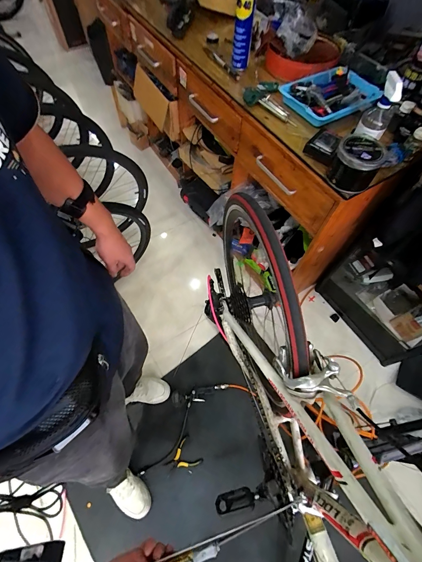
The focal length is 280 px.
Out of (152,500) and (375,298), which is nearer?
(152,500)

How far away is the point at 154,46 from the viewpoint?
4.149 ft

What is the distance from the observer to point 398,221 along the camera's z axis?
3.117 feet

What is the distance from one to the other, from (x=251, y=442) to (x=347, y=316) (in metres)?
0.807

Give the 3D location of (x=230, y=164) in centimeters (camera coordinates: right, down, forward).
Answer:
(9.2, -56.5, 134.1)

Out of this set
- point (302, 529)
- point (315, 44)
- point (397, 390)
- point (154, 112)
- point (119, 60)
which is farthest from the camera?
point (119, 60)

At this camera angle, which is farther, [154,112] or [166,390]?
[154,112]

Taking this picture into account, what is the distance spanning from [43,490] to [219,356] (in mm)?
896

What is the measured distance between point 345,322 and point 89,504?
141.0 cm

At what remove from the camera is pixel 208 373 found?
4.268 ft

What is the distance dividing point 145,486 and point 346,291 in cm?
123.0

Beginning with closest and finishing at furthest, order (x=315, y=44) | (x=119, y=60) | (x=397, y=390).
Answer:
(x=315, y=44)
(x=397, y=390)
(x=119, y=60)

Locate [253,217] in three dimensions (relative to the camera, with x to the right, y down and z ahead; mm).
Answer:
(73, -109, 474)

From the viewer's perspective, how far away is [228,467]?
110.0 centimetres

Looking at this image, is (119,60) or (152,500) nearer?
(152,500)

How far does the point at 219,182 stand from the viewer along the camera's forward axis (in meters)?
1.378

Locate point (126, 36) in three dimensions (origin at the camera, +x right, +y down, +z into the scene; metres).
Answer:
(-0.450, -1.308, 1.469)

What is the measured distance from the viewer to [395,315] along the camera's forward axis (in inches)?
49.06

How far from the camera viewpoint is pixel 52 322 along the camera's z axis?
278 millimetres

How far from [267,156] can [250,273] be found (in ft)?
2.279

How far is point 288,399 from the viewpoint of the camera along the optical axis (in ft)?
1.404

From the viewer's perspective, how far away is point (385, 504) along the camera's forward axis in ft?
0.962

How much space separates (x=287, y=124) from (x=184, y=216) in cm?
94.5
